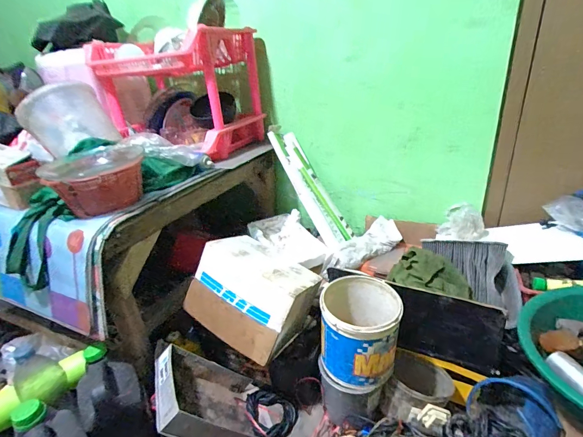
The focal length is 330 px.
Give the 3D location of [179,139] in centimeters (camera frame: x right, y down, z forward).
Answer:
(-36.9, -25.9, 107.3)

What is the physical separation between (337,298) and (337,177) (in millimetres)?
468

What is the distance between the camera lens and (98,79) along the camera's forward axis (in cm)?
100.5

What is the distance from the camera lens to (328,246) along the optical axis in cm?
112.5

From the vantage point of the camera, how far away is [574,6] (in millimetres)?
745

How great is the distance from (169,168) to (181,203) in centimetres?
9.0

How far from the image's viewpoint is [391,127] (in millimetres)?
986

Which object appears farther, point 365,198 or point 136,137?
point 365,198

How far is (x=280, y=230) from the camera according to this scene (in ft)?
3.833

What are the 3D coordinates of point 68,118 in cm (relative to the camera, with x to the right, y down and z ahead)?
(-60.6, -27.3, 88.4)

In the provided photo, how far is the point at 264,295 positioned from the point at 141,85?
92.0cm

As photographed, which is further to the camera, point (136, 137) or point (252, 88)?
point (252, 88)

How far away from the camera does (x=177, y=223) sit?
32.74 inches

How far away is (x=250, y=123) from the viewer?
1.073 m

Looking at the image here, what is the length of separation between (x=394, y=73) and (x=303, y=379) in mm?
888

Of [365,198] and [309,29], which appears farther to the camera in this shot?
[365,198]

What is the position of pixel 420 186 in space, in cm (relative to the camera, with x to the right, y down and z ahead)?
(41.5, -10.4, 105.0)

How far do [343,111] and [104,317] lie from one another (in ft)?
2.722

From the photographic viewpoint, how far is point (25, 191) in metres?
0.797

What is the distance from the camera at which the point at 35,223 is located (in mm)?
703

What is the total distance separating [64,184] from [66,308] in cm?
28.5

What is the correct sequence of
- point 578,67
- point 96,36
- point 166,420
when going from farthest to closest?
point 96,36, point 578,67, point 166,420

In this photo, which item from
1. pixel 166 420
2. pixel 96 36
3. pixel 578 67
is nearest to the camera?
pixel 166 420
